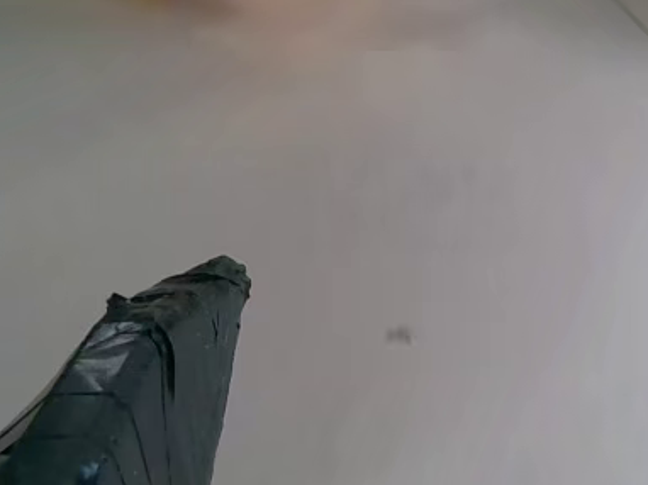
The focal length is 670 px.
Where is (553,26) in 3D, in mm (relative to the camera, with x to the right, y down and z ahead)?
(115, -109, 323)

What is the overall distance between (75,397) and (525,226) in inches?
8.50

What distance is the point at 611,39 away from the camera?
0.32 m

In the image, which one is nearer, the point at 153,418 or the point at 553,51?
the point at 153,418

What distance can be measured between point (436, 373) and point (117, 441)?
173 millimetres

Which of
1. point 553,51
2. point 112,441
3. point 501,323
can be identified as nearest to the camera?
point 112,441

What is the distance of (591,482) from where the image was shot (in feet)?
0.68

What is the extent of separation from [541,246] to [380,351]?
78 millimetres

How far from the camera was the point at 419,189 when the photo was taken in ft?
0.85

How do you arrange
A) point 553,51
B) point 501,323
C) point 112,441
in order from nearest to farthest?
point 112,441 < point 501,323 < point 553,51

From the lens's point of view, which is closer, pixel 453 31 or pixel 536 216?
pixel 536 216

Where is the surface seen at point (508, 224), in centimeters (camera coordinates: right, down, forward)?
(7.2, -0.7, 25.5)

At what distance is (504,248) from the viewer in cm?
24.9

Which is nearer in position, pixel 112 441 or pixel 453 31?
pixel 112 441

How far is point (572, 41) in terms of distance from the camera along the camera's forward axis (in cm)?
31.8

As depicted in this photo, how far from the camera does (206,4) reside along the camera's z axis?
307 mm

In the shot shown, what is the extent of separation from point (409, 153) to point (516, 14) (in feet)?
0.38

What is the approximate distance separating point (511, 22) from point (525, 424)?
0.20m

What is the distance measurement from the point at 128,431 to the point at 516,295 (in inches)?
7.72

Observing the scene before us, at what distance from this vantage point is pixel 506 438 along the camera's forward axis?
21.3 cm

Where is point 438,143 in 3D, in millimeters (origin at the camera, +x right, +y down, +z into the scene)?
(48, -41, 274)

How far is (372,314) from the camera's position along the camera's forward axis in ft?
0.76

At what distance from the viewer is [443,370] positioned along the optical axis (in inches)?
8.80
